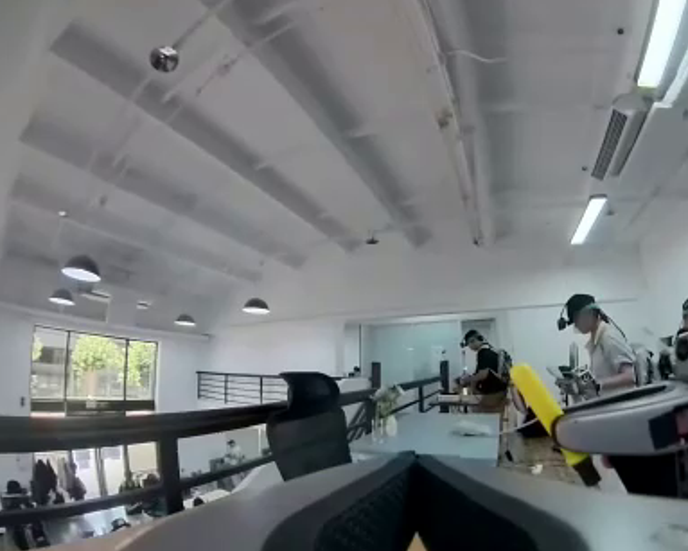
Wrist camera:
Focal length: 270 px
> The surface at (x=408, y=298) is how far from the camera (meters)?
4.97
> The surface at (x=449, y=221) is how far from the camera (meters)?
4.48
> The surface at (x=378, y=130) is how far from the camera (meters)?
2.88
